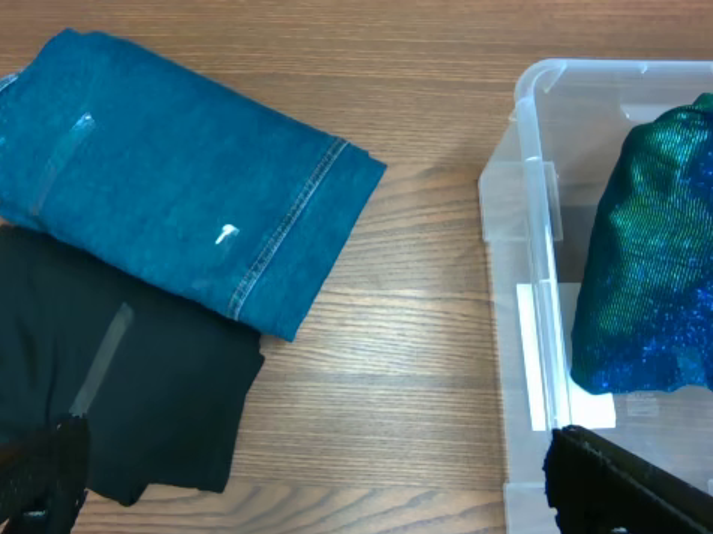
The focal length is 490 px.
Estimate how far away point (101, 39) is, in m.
0.412
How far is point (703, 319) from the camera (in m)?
0.289
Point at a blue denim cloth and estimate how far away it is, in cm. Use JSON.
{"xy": [143, 163], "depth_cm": 38.6}
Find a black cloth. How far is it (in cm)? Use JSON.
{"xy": [42, 296], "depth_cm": 37.5}
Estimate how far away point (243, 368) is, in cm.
37.7
